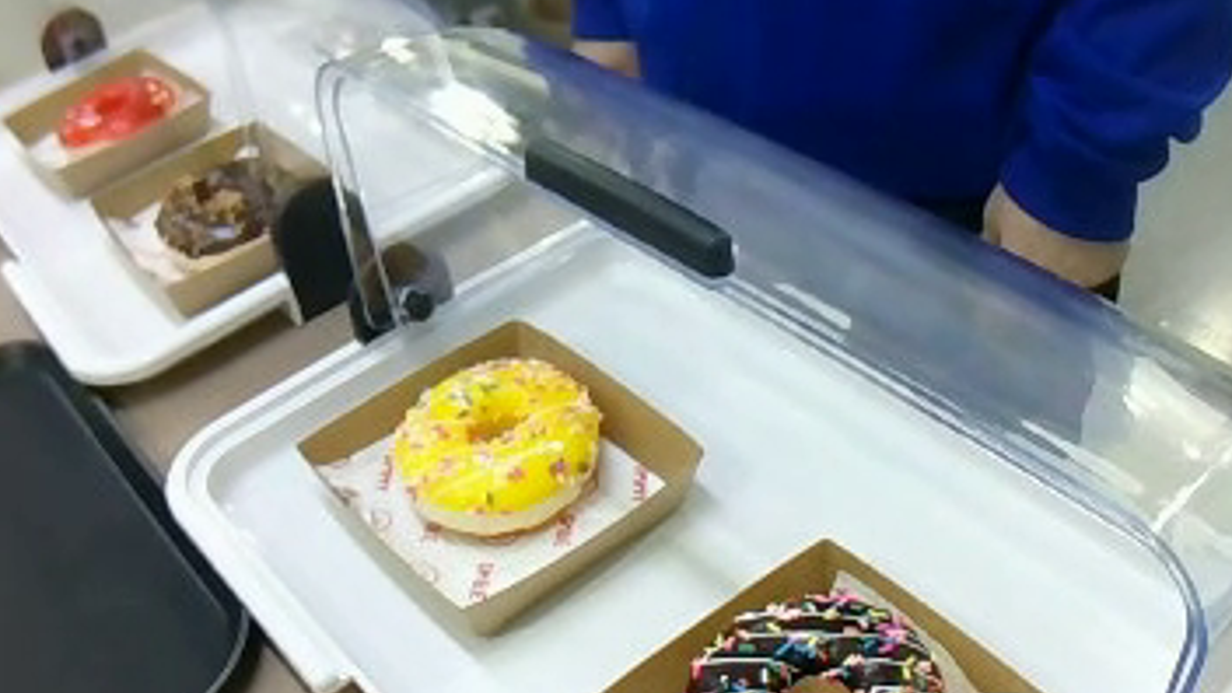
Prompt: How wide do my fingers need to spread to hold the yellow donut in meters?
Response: 0.09m

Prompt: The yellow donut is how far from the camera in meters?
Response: 0.54m

